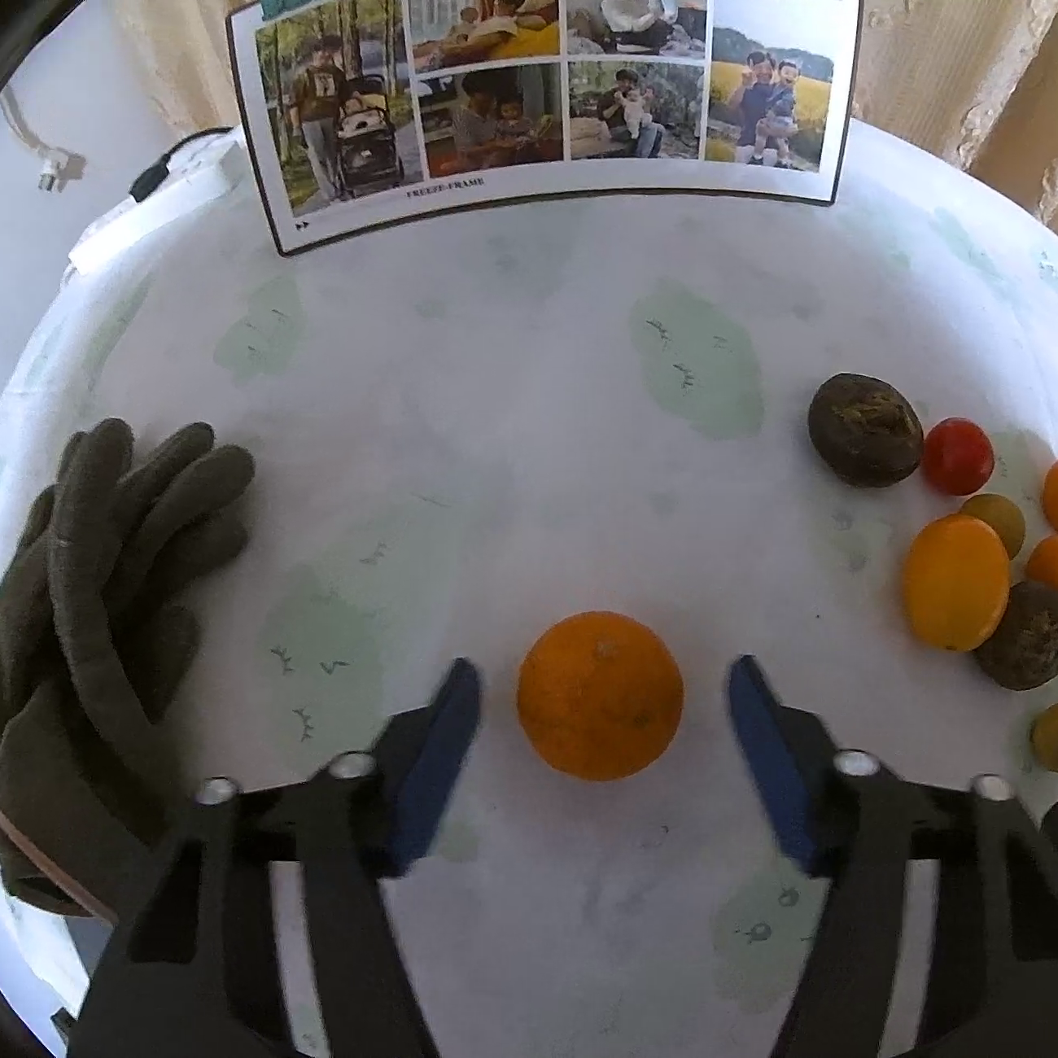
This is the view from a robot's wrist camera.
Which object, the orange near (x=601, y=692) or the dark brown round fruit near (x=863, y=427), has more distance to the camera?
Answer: The dark brown round fruit.
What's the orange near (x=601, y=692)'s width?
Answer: 3.7 centimetres.
